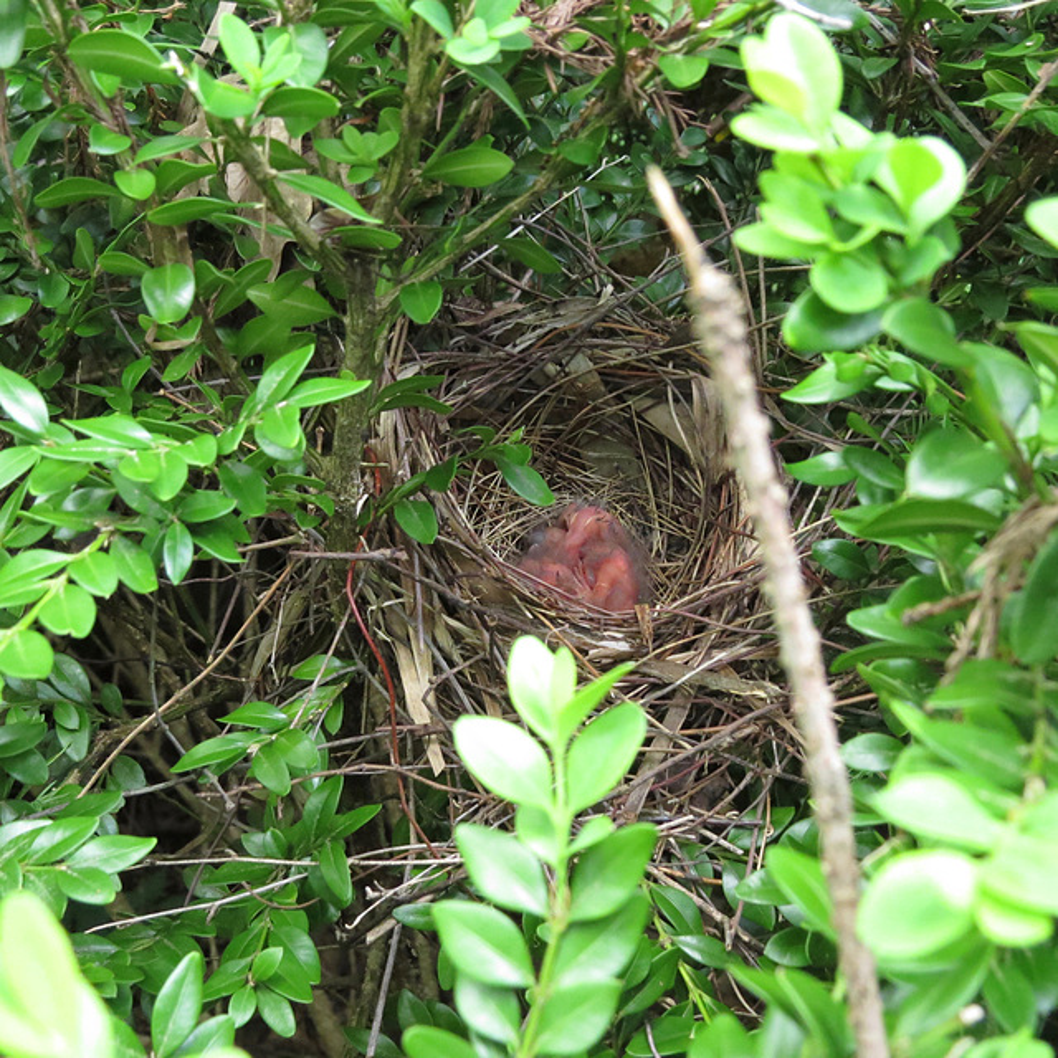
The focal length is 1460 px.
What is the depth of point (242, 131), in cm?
30.8
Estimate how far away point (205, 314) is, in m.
0.356
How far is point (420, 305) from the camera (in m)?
0.348
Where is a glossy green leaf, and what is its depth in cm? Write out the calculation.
Position in the image: (918, 905)
Edges: (867, 943), (972, 862)
Span in pixels = sqrt((972 - 867)^2 + (943 - 862)^2) = 133 px
Actual span: about 2.1 cm
Distance = focal length * actual span / span in pixels = 1460 * 2.1 / 133 = 23.1 cm
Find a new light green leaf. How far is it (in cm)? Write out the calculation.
Position in the image: (795, 70)
Edges: (767, 23), (829, 123)
Span in pixels = sqrt((829 - 767)^2 + (123 - 23)^2) = 118 px
Actual span: about 2.1 cm
Distance = focal length * actual span / span in pixels = 1460 * 2.1 / 118 = 26.0 cm
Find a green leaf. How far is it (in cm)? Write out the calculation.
Position in the image: (923, 519)
Edges: (840, 524), (996, 514)
Span in pixels = sqrt((996 - 840)^2 + (524 - 514)^2) = 156 px
Actual span: about 2.8 cm
Distance = focal length * actual span / span in pixels = 1460 * 2.8 / 156 = 26.2 cm
